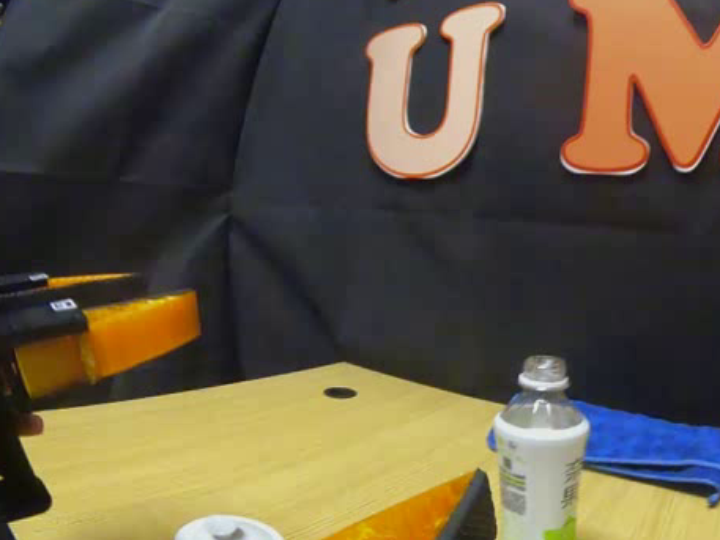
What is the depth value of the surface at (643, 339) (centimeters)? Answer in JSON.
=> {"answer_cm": 50.3}
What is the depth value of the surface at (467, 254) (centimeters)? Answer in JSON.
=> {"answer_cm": 68.7}
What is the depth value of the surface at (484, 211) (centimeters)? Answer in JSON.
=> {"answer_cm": 65.7}
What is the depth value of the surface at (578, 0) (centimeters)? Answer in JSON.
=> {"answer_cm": 52.6}
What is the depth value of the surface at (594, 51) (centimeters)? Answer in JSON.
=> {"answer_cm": 51.3}
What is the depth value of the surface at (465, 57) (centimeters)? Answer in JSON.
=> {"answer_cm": 67.3}
